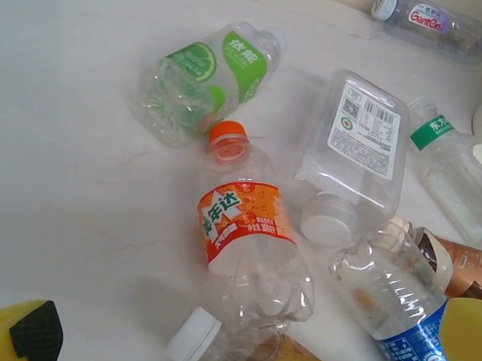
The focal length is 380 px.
In the tool frame, the blue-labelled bottle at pixel column 408, row 323 is offset from the fingertips by 10.2 cm to the right, 11.5 cm down and 10.7 cm forward.
In the tool frame, the green-labelled bottle at pixel column 203, row 81 is offset from the fingertips by 3.1 cm to the left, 1.5 cm up and 20.7 cm forward.
For the fingertips to be even with the orange-labelled bottle at pixel column 247, row 235, the arm must advance 11.7 cm.
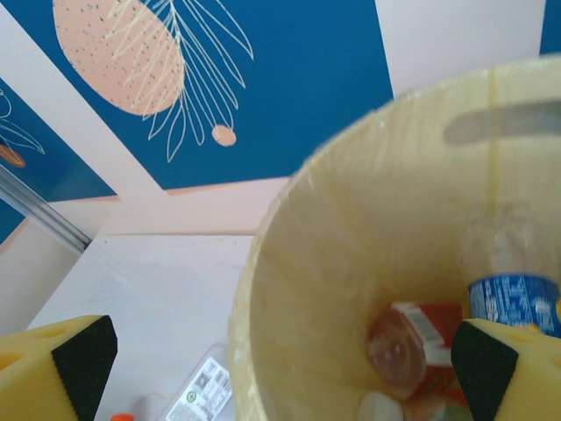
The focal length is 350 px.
In the tool frame, the red-labelled bottle at pixel column 412, row 342 is offset from the fingertips by 10.2 cm to the right, 14.1 cm down and 12.6 cm forward.
